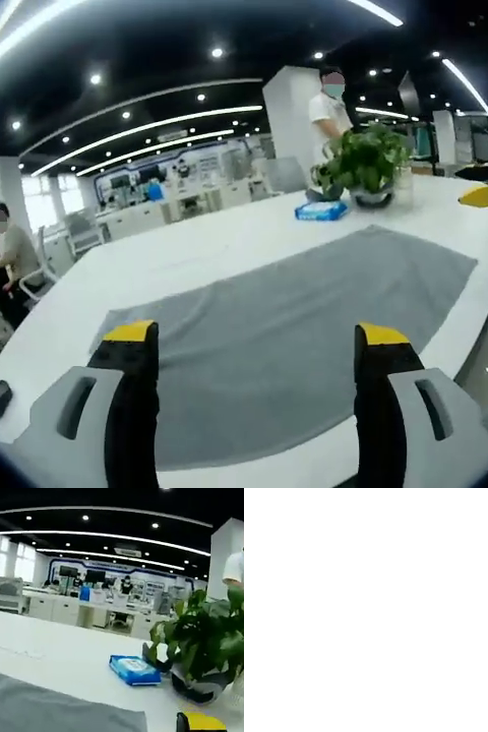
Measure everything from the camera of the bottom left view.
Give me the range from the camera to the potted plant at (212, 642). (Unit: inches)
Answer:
Approximately 17.6 in
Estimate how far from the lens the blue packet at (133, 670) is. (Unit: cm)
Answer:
Approximately 55.3 cm
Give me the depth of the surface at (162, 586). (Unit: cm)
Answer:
Approximately 619.9 cm
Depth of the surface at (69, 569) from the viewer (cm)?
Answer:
Approximately 555.7 cm
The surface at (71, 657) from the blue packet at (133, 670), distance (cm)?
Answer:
Approximately 22.9 cm
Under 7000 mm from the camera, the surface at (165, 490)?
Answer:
Yes
